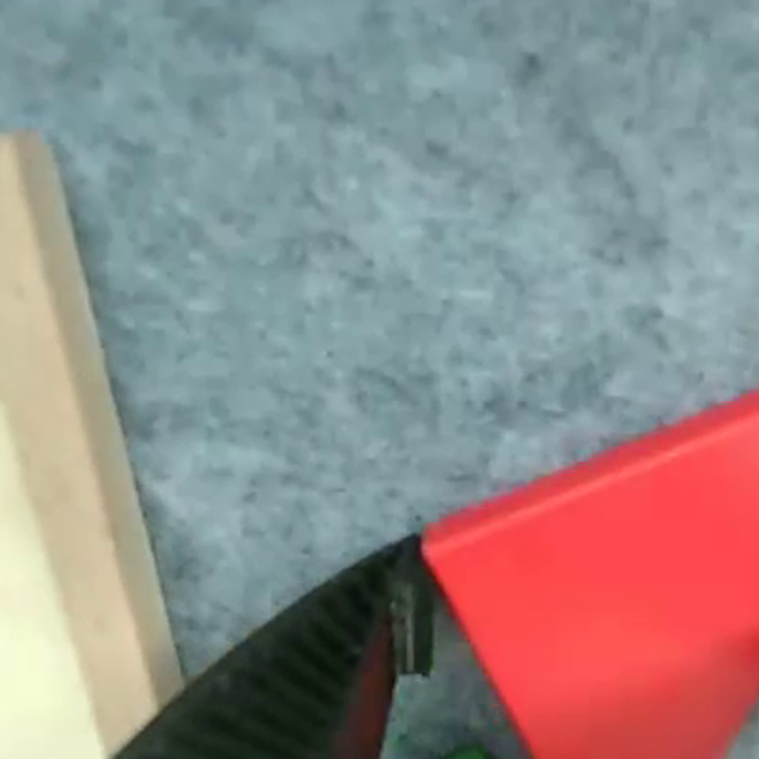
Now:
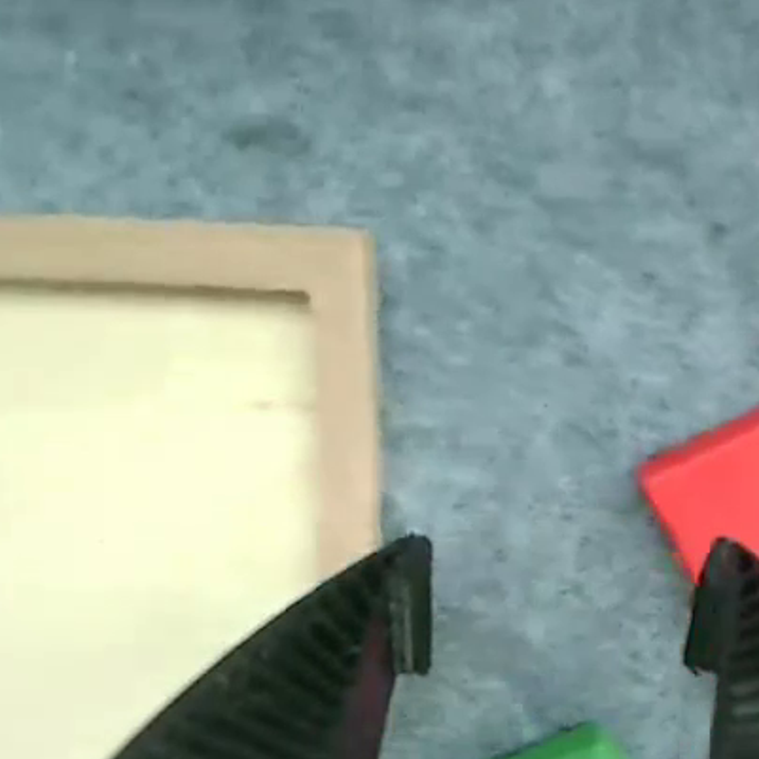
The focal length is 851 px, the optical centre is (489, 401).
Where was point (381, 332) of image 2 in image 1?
[88, 278]
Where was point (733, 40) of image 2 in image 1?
out of view
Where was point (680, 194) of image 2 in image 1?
[468, 28]
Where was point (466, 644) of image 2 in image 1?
hidden
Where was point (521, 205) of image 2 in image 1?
[246, 71]
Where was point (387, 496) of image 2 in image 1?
[147, 498]
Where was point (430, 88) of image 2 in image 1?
out of view
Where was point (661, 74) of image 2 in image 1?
out of view
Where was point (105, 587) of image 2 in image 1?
out of view
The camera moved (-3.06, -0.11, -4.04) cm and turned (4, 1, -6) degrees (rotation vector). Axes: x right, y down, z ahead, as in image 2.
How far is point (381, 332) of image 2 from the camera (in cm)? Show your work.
In image 1: (88, 278)
Lens distortion: small
Without the rotation = (88, 278) rotated by (-4, -1, 6) degrees = (86, 295)
Disparity in x = 86 - 381 = -295 px
Pixels from centre = 86 - 489 = -403 px
Depth = (focal length * move right - pixels from centre * move ahead) / disparity = (851 * (-3.06) - (-403) * (-4.04)) / (-295) = (-2604.06 - 1628.12) / (-295) = -4232.18 / (-295) = 14.3 cm
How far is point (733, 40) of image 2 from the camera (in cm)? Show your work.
In image 1: out of view, so can't triangulate
Depth by eye ~ 13.1 cm
